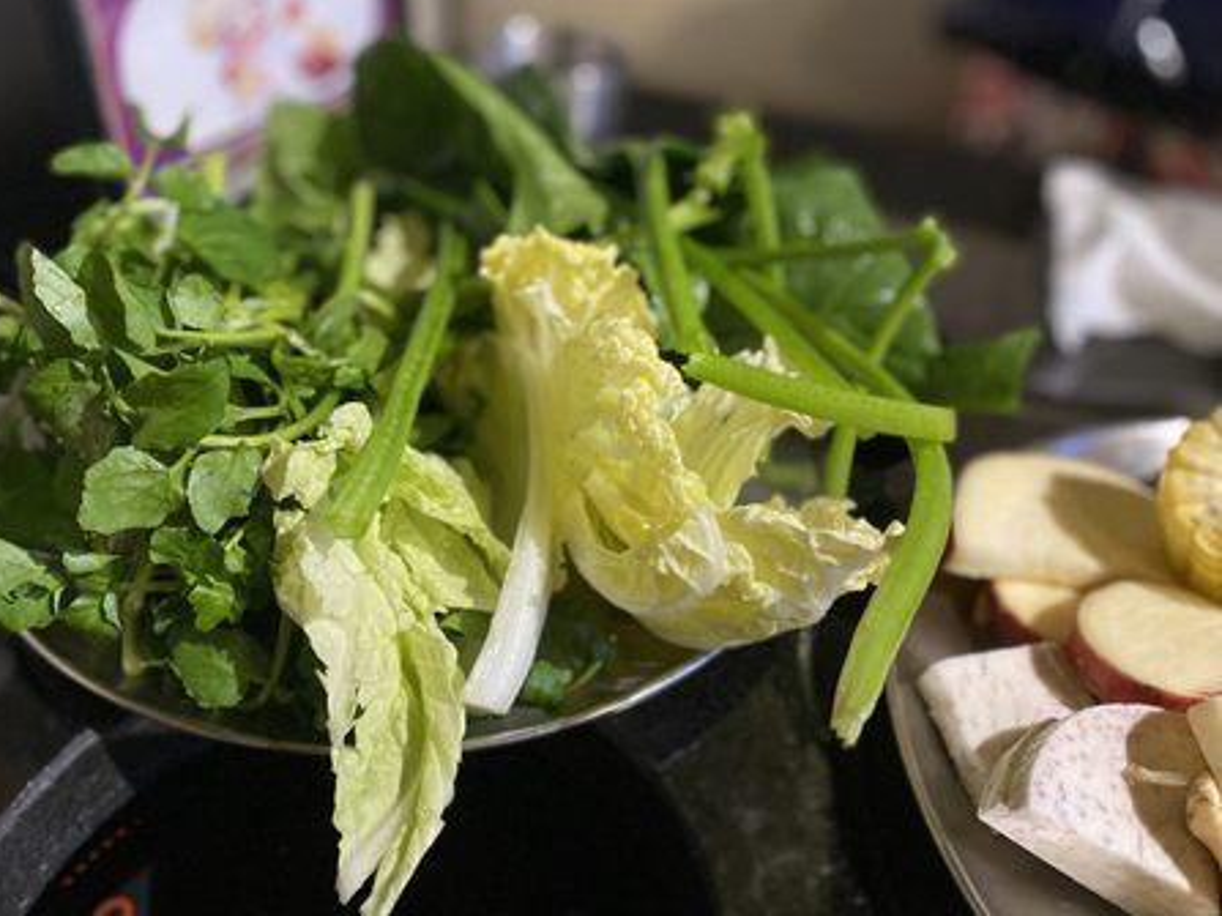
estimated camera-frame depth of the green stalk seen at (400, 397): 19.6 inches.
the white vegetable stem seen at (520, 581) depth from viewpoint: 19.2 inches.
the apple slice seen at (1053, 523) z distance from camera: 20.8 inches.
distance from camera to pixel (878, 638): 18.2 inches.
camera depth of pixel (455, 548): 19.7 inches.
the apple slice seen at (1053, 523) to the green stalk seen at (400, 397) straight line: 8.0 inches.
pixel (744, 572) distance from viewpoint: 18.2 inches.
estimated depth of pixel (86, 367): 18.8 inches.
